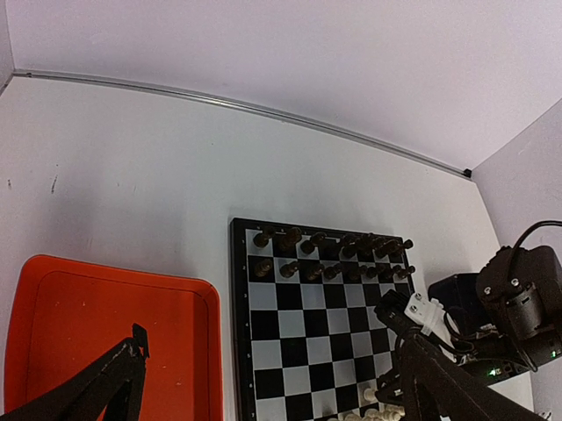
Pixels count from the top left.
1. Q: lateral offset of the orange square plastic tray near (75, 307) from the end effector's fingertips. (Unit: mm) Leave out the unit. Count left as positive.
+196
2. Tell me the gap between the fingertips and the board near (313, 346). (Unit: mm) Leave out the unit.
244
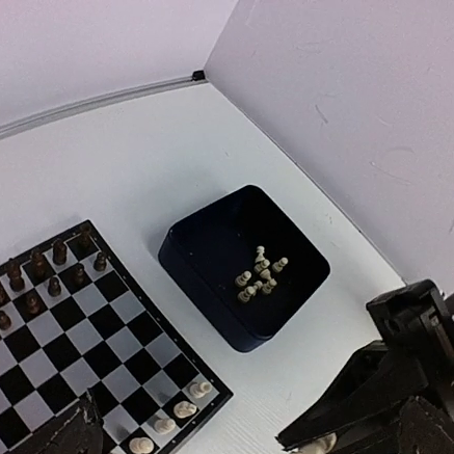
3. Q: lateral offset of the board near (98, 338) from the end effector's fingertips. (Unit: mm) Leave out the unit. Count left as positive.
+167
